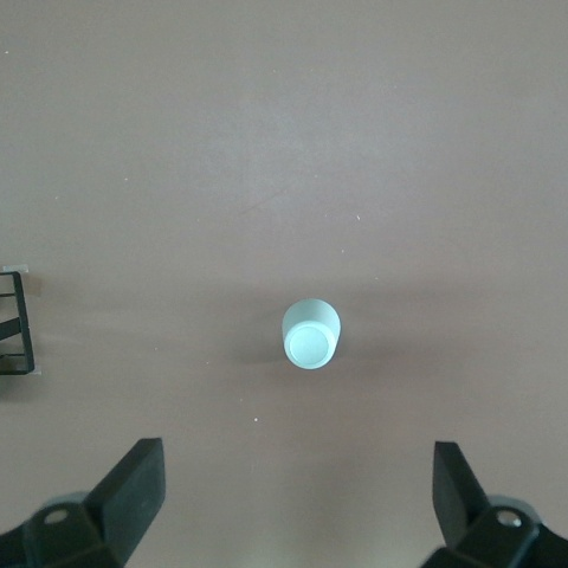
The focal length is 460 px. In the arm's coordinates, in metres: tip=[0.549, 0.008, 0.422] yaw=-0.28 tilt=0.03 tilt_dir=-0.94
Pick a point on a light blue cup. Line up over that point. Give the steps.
Light blue cup: pixel (311, 326)
Spot straight below the gripper: (315, 288)
Gap right in the image ≈ -0.003 m
Gap up in the image ≈ -0.029 m
Image right, in the arm's axes = (cos(yaw), sin(yaw)) = (cos(-0.28), sin(-0.28)) = (0.961, -0.276)
Image up, in the arm's axes = (-sin(yaw), cos(yaw)) = (0.276, 0.961)
Move = gap right × image right + gap up × image up = -0.003 × (0.961, -0.276) + (-0.029) × (0.276, 0.961) = (-0.011, -0.027) m
Goal = tip + move = (0.549, 0.008) + (-0.011, -0.027) = (0.538, -0.019) m
Length of the move = √((-0.011)² + (-0.027)²) = 0.029 m
Lined up already (within 0.02 m)? 0.029 ≥ 0.02, so no
